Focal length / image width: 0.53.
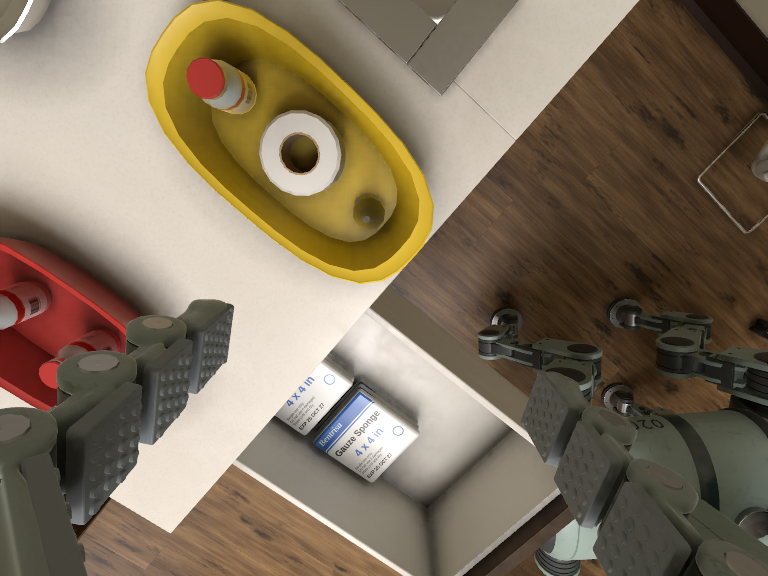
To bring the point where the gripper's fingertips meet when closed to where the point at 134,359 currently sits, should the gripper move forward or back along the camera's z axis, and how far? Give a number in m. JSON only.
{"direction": "back", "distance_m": 0.046}

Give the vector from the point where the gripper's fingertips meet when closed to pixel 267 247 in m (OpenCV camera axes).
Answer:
(-0.086, -0.059, 0.161)

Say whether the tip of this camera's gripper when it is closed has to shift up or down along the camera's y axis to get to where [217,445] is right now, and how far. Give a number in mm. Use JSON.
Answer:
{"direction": "down", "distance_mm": 107}

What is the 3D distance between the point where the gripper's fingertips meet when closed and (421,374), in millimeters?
404

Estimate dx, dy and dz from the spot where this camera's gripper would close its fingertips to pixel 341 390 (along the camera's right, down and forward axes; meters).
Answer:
(-0.052, 0.096, 0.360)

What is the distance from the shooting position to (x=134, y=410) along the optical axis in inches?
3.54

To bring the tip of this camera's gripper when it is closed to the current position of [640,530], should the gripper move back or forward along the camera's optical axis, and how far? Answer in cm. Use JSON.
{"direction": "back", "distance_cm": 5.6}

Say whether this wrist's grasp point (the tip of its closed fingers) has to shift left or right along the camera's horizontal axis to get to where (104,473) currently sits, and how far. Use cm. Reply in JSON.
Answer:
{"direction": "left", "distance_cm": 5.6}

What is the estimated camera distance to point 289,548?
1503 mm

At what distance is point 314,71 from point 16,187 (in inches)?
9.21

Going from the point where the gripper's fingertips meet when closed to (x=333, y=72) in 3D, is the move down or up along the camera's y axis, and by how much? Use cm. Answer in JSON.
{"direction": "up", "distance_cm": 15.3}

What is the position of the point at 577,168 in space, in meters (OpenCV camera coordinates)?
(0.519, -0.320, 1.116)

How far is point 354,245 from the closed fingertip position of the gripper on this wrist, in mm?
165

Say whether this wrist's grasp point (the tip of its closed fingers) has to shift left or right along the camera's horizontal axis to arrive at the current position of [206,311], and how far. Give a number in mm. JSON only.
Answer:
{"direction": "left", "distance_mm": 56}

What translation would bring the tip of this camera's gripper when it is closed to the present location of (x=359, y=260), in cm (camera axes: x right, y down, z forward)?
(-1.7, -4.7, 13.7)

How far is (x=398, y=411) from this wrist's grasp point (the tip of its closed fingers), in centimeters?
40.8

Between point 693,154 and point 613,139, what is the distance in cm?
22.0

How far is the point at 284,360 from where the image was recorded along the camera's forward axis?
0.335 metres

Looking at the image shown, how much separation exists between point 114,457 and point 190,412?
292 millimetres

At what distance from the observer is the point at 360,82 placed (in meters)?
0.276
